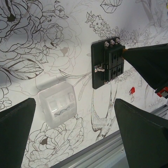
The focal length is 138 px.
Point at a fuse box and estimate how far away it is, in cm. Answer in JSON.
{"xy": [107, 64], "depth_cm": 23.8}
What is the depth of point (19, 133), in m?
0.108
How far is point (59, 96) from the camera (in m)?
0.191
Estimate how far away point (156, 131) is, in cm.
7.2
